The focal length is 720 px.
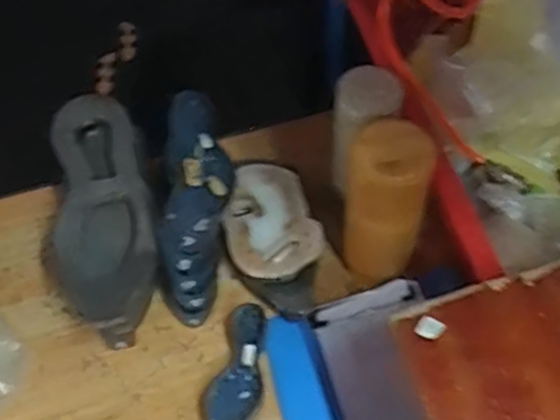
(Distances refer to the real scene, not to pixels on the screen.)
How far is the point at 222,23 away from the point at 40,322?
108.5 cm

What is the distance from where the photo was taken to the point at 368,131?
0.670 meters

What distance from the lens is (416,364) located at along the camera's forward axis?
0.531 metres

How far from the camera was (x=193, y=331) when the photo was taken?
0.786 meters

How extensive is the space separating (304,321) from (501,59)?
1.123ft

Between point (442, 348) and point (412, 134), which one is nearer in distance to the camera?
point (442, 348)

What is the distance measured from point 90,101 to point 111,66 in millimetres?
841

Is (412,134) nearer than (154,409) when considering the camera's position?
Yes

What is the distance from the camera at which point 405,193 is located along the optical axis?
0.654 metres

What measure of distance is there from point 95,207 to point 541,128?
1.642 feet

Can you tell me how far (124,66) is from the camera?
5.475 feet

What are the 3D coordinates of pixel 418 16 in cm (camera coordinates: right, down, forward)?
(17.2, -24.1, 89.9)

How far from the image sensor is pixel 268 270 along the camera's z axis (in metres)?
0.766

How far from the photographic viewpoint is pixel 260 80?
1841 mm

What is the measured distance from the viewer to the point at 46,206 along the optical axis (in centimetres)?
89.0

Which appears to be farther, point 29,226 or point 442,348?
point 29,226

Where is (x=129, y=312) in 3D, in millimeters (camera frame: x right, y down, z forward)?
(-150, 101, 720)

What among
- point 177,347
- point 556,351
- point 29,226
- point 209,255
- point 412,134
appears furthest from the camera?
point 29,226

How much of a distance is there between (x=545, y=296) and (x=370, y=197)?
190 millimetres

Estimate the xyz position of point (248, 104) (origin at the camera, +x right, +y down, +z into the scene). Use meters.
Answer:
(-0.080, -0.274, 1.878)

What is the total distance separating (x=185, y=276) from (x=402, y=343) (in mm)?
250

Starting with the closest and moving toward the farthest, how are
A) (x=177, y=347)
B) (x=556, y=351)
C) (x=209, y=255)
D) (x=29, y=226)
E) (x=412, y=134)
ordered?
(x=556, y=351) < (x=412, y=134) < (x=209, y=255) < (x=177, y=347) < (x=29, y=226)

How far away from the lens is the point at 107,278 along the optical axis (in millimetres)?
749
